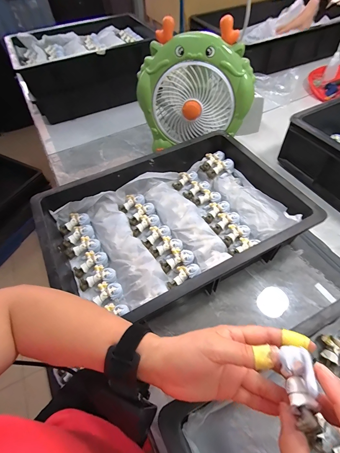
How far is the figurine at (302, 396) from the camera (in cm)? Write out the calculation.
Endpoints: (286, 346), (313, 446)
True size ≈ 8.5 cm
Apparent size = √((313 - 286)² + (446 - 346)²) = 104 px
Focal length ≈ 240 px
Distance from the camera = focal length · true size / apparent size = 240 · 8.5 / 104 = 19.6 cm
